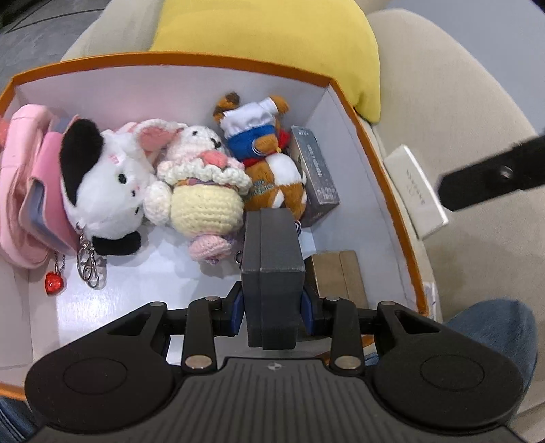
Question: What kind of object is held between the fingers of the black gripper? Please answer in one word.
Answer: Box

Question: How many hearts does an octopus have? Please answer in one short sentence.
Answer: An octopus has three hearts.

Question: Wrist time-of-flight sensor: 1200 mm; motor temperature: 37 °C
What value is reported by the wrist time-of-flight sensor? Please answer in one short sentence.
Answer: The wrist time-of-flight sensor reports 1200 mm.

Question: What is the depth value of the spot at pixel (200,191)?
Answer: approx. 166 millimeters

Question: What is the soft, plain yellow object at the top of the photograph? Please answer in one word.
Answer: Cushion

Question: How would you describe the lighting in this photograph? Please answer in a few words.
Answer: Bright and fairly even

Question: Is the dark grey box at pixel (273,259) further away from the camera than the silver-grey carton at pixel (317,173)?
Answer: no

